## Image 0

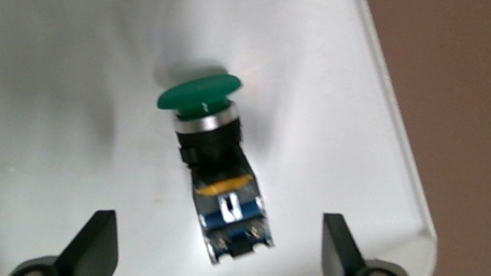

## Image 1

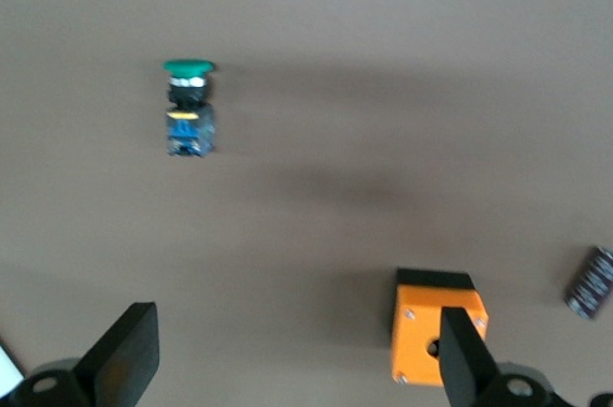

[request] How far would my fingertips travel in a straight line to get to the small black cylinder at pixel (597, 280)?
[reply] Roughly 37.0 centimetres
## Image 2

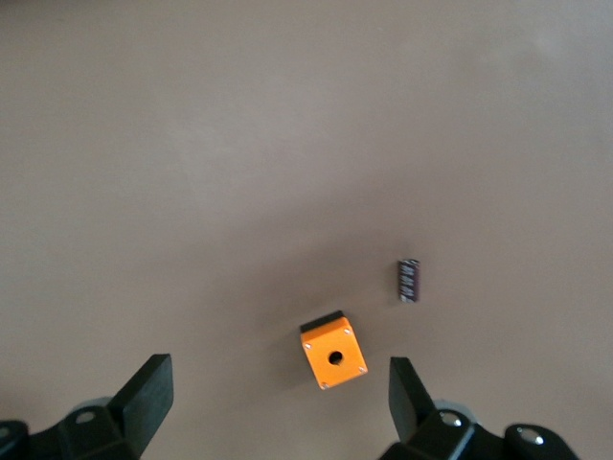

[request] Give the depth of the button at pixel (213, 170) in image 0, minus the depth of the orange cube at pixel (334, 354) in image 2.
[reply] -33.4 centimetres
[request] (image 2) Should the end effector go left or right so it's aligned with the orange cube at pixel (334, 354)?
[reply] Right
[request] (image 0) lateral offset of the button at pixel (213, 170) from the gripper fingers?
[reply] 0.7 centimetres to the left
